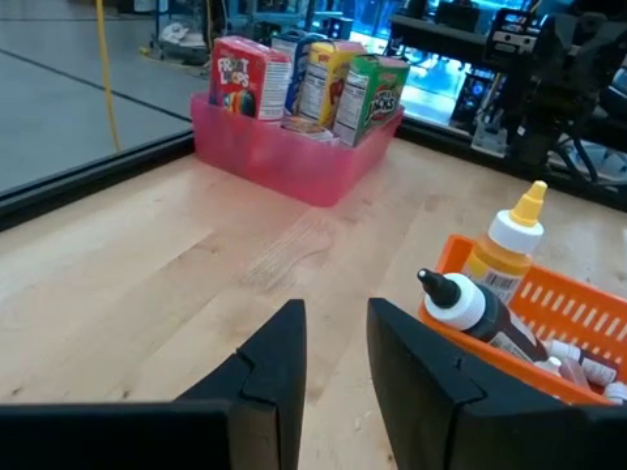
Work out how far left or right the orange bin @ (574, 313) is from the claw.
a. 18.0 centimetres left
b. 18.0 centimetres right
b.
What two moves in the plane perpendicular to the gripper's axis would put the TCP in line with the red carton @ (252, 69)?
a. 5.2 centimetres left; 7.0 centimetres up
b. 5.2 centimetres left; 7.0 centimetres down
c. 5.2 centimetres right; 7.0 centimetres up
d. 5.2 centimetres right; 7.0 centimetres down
a.
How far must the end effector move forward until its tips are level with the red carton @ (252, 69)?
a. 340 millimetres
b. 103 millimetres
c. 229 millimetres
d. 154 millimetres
a.
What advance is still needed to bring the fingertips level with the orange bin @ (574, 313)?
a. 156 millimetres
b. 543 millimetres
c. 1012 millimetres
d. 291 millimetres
a.
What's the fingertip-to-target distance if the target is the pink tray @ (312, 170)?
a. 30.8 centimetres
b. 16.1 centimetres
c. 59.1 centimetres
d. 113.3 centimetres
a.
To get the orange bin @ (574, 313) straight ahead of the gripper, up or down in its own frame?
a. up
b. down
b.
